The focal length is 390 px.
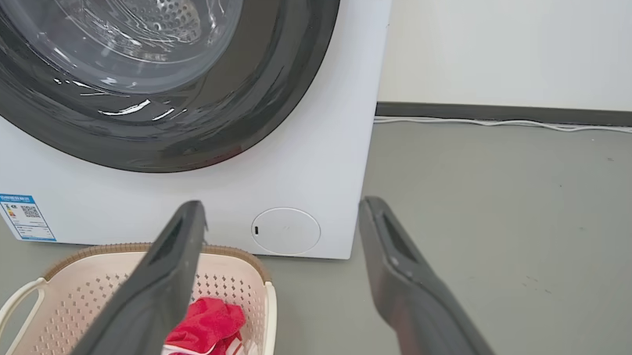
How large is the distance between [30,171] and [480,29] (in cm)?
111.9

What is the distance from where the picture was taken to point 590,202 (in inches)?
34.96

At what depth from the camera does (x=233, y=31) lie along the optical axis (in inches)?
18.25

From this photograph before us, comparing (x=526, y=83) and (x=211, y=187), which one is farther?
(x=526, y=83)

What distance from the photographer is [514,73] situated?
1179 millimetres

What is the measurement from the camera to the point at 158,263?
0.280 feet

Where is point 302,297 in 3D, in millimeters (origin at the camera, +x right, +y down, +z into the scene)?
(-23, 204, 654)

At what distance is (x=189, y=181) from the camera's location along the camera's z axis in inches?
23.78

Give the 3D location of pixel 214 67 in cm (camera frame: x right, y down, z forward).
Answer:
(-12.8, -14.0, 47.5)

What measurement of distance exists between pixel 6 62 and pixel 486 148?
1.04m

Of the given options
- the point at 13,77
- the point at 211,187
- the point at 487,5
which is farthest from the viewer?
the point at 487,5

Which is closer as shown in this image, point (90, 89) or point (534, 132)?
point (90, 89)

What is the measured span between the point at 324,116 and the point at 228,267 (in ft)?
0.84

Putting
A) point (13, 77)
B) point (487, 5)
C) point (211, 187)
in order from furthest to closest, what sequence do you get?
point (487, 5), point (211, 187), point (13, 77)

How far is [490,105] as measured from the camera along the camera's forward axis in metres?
1.24

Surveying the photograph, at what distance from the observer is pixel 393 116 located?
47.87 inches

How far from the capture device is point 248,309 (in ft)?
1.80

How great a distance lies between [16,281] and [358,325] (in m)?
0.60

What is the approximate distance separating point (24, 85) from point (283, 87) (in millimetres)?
344

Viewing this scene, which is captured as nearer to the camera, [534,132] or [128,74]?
[128,74]

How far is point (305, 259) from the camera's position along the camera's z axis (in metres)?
0.72

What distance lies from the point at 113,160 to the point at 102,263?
149mm

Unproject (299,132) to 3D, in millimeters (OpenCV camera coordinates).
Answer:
(-24, -66, 561)
